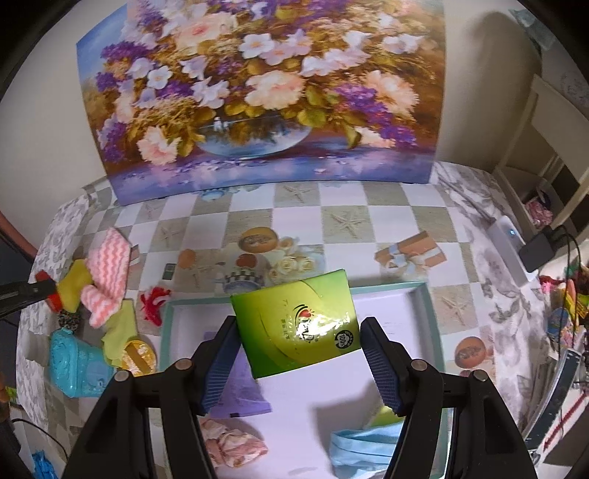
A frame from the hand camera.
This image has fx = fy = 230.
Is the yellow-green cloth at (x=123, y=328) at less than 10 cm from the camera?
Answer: no
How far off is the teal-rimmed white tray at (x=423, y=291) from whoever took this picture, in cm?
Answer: approx. 21.9 cm
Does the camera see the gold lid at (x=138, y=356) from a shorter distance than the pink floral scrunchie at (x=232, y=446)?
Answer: no
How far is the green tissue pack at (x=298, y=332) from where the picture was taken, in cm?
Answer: approx. 10.6 cm
